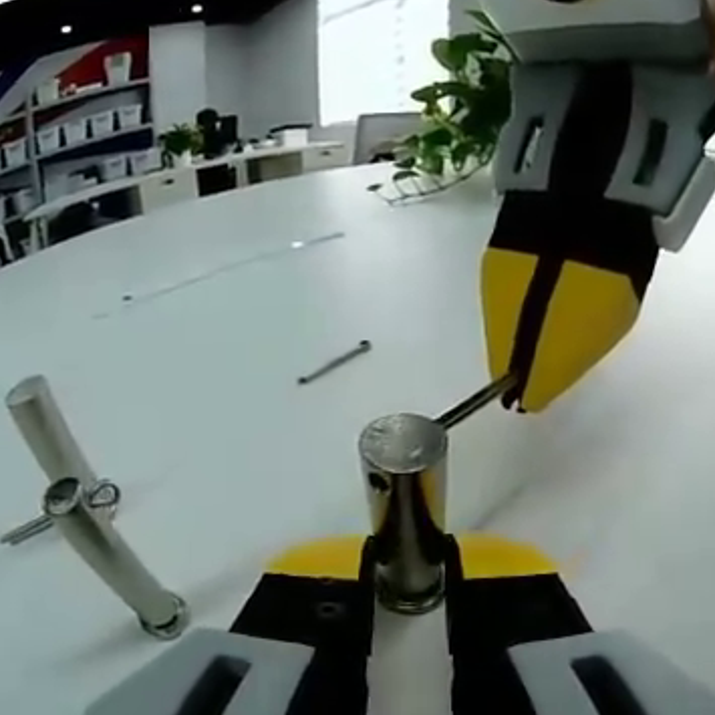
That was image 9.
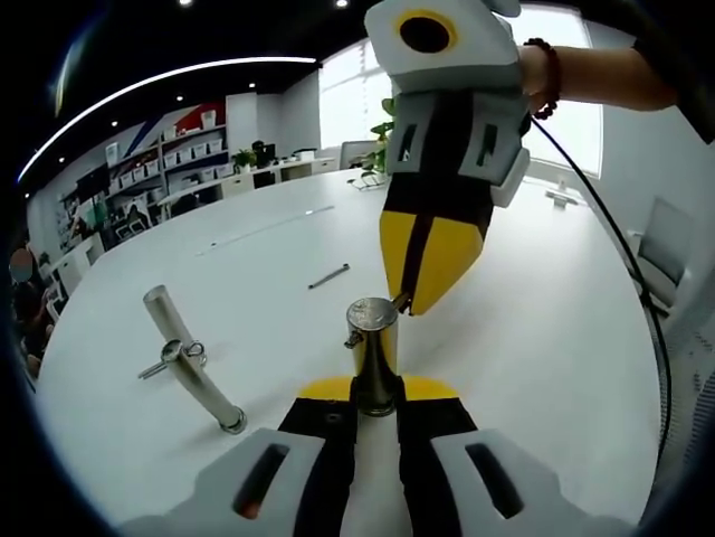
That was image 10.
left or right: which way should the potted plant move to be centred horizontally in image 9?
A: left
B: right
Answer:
A
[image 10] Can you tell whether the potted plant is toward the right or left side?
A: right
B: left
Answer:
B
